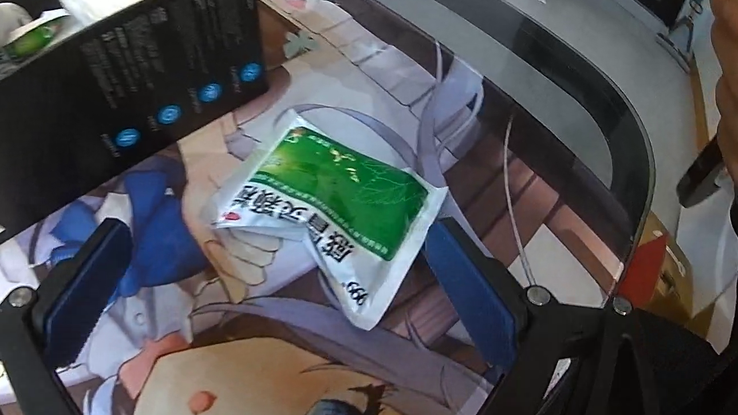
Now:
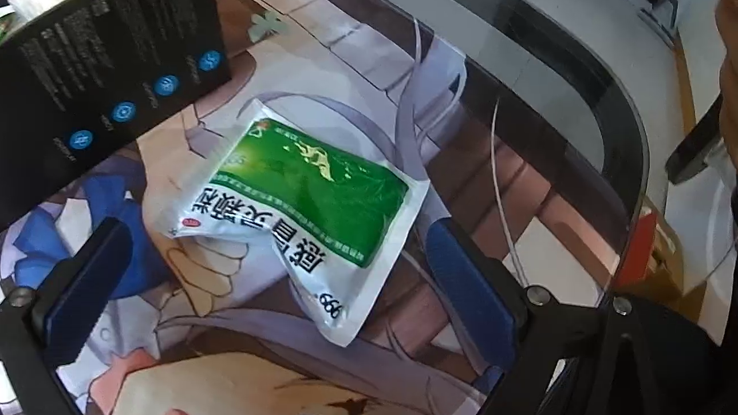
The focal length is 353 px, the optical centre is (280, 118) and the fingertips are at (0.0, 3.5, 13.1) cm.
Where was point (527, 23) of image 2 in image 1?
[544, 48]
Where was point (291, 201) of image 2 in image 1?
[324, 198]
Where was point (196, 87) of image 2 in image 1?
[236, 96]
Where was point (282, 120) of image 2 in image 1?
[315, 129]
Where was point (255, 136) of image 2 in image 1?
[290, 142]
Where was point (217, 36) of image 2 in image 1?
[258, 50]
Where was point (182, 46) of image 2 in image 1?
[227, 57]
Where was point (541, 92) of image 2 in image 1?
[553, 111]
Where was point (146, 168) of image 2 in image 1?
[187, 167]
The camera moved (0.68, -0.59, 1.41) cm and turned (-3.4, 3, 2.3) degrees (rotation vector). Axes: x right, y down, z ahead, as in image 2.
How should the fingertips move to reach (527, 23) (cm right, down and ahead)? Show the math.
Match in image 1: (544, 48)
Lens distortion: too large to triangulate
Depth by eye ≈ 19.9 cm
Right of the camera ≈ 17.6 cm
Down from the camera ≈ -6.8 cm
From the fingertips = (right, down, depth) - fingertips = (17.6, -6.8, 19.9) - (0.0, 3.5, 13.1) = (17.6, -10.3, 6.8) cm
Is that point where the fingertips would close? no
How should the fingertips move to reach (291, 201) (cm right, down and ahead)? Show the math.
Match in image 1: (324, 198)
Lens distortion: small
Without the rotation = (324, 198) rotated by (3.4, -3, -2.3) degrees = (308, 174)
Disparity in y = 174 - 201 = -27 px
Pixels from centre = 174 - 118 = 56 px
Depth = (focal length · move down - pixels from centre · move ahead) / disparity = (353 · (-0.59) - 56 · 1.41) / (-27) = (-208.27 - 78.96) / (-27) = -287.23 / (-27) = 10.6 cm
Right of the camera = (x - centre x) · depth / focal length = (291 - 280) · 10.6 / 353 = 0.3 cm
Down from the camera = (y - centre y) · depth / focal length = (201 - 118) · 10.6 / 353 = 2.5 cm
From the fingertips = (right, down, depth) - fingertips = (0.3, 2.5, 10.6) - (0.0, 3.5, 13.1) = (0.3, -1.0, -2.5) cm
Is that point where the fingertips would close? maybe
